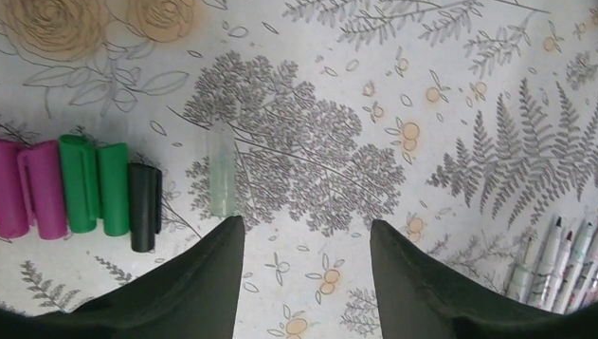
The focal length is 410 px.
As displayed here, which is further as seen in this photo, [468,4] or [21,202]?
[468,4]

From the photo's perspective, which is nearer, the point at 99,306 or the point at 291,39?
the point at 99,306

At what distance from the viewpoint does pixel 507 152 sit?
0.257 metres

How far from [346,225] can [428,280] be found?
0.478ft

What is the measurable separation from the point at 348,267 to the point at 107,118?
0.496 ft

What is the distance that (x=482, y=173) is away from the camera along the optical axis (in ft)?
0.836

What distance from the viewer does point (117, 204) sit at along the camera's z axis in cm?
18.0

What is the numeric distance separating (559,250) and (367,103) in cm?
20.2

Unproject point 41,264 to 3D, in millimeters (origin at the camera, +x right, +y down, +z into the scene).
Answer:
(-117, 43, 187)

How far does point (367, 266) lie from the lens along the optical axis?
245 millimetres

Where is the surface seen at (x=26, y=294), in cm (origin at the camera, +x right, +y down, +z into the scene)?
(-12.5, 5.7, 18.9)

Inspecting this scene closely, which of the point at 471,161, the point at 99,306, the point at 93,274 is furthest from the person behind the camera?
the point at 471,161

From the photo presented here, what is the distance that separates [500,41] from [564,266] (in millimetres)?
178

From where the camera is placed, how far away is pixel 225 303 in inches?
4.41

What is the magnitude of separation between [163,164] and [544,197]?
253 mm

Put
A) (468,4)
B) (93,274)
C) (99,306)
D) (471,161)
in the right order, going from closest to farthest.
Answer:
1. (99,306)
2. (93,274)
3. (468,4)
4. (471,161)

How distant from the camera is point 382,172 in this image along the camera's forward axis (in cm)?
23.1

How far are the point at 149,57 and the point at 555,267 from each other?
306 mm

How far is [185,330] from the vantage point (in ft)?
0.253

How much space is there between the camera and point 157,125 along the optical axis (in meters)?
0.188

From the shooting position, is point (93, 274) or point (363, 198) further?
point (363, 198)

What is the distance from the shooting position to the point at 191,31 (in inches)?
7.15

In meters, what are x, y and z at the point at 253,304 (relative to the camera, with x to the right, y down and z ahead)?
(-0.025, 0.075, 0.227)
